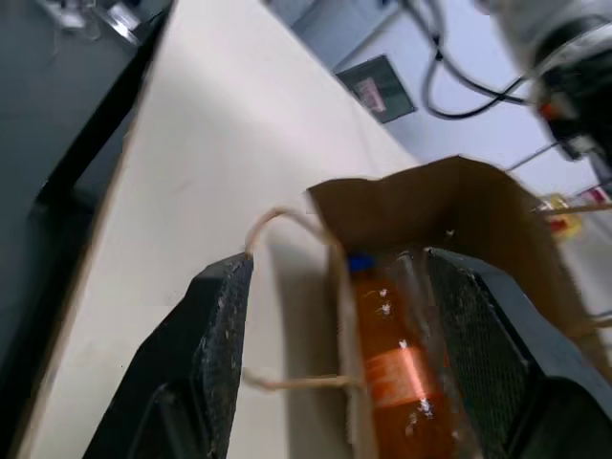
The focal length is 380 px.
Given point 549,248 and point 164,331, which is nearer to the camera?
point 164,331

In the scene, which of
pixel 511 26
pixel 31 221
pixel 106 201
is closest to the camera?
pixel 106 201

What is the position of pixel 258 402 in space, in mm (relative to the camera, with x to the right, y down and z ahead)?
(-23, 91, 196)

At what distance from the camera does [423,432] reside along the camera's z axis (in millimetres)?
207

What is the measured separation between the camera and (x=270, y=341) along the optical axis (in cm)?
22.8

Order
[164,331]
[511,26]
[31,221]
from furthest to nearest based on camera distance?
[31,221] → [511,26] → [164,331]

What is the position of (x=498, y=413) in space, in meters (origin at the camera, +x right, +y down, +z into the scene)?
(0.035, 0.033, 0.066)

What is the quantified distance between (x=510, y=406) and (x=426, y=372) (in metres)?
0.18

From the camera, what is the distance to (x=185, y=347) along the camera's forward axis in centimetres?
6.4

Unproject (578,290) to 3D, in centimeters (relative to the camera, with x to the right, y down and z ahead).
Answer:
(16.5, 3.7, 22.5)

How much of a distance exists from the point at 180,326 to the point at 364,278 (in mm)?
222

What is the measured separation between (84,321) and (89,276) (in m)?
0.02

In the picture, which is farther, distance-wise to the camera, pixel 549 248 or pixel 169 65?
pixel 169 65

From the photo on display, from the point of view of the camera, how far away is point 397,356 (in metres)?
0.23

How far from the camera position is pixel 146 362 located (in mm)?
63

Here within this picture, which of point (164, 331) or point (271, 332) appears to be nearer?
point (164, 331)

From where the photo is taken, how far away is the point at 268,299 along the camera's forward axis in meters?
0.25

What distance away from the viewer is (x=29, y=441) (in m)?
0.12

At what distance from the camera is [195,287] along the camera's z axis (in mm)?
77

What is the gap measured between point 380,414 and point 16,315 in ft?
2.78

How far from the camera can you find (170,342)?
65 mm

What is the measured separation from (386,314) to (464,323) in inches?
7.00

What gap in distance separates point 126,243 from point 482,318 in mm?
175
